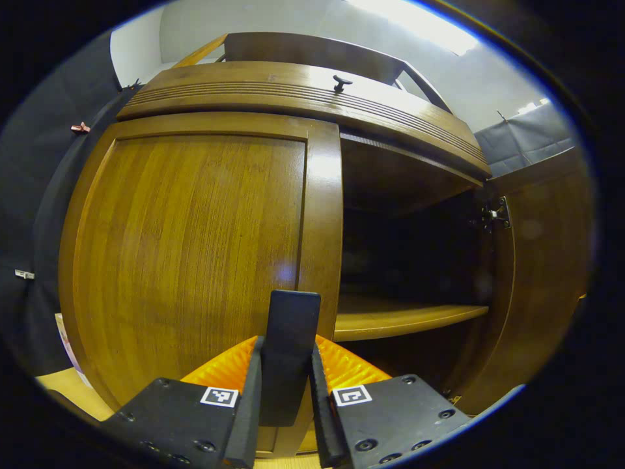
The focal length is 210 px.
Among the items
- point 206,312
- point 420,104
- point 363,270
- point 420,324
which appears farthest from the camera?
point 363,270

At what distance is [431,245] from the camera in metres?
0.413

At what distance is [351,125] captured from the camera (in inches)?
7.74

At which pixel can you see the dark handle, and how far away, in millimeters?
[293, 325], 111 millimeters

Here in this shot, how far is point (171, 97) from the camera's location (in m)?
0.145

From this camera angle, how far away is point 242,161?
152 millimetres

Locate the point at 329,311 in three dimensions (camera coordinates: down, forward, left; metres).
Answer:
(0.065, 0.148, -0.015)

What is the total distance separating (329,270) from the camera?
15.2cm

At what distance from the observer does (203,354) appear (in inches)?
4.57

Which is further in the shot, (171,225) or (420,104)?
(420,104)

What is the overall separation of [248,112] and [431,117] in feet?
0.895

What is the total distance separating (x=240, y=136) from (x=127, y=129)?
0.437 ft

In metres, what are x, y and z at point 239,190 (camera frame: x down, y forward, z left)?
(-0.038, 0.147, 0.055)

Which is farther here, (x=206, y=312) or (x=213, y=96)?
(x=213, y=96)

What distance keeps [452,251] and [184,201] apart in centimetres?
43.8

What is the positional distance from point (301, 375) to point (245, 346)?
4.3 cm

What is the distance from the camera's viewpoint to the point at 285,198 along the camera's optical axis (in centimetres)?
15.5

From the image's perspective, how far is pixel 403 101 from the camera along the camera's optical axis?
23.1 cm

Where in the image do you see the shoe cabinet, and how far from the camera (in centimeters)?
[297, 91], 18.2 centimeters
